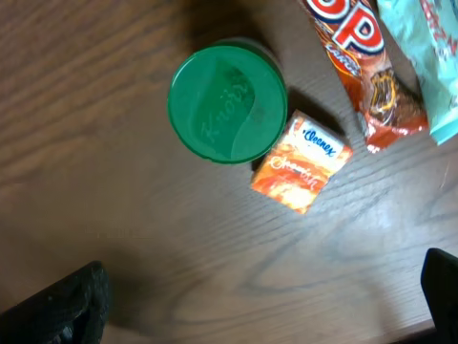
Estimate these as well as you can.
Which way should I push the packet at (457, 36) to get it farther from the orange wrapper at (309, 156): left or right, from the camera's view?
Right.
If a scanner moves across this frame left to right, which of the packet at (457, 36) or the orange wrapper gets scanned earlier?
The orange wrapper.
